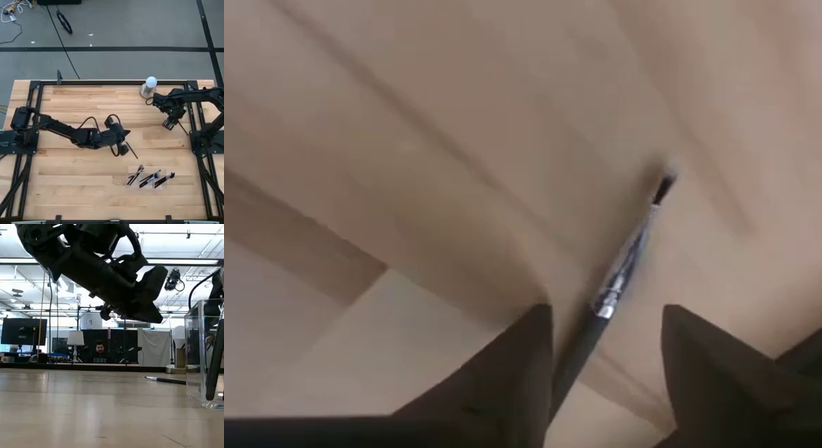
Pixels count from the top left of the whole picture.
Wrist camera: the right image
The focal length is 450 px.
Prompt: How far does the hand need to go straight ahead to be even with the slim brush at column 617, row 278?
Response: The slim brush at column 617, row 278 is 0.012 metres ahead.

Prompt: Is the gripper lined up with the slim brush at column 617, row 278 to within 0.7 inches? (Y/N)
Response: Y.

